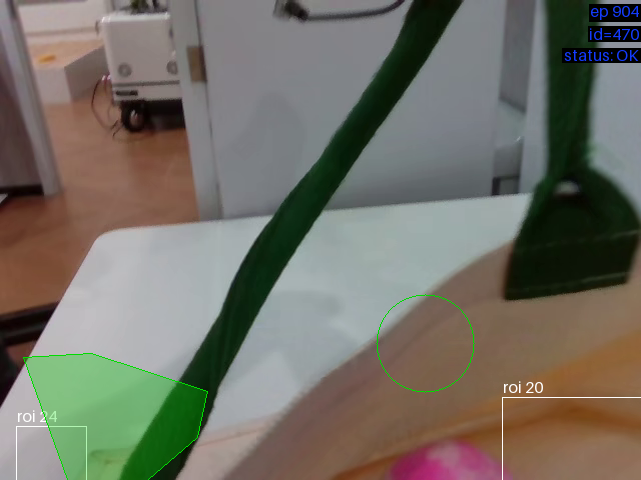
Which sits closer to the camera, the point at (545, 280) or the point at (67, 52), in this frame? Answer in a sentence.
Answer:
Of the point at (545, 280) and the point at (67, 52), nearest the camera position is the point at (545, 280).
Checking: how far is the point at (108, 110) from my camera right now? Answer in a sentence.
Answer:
The distance from the camera to the point at (108, 110) is 347 centimetres.
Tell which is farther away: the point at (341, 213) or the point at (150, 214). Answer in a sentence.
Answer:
Of the point at (341, 213) and the point at (150, 214), the more remote from the camera is the point at (150, 214).
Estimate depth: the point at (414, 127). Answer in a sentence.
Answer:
Seen from the camera, the point at (414, 127) lies at a depth of 75 centimetres.
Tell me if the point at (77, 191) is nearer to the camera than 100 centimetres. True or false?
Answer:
false
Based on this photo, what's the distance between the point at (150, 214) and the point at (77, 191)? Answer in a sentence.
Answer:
The Euclidean distance from the point at (150, 214) to the point at (77, 191) measures 44 centimetres.
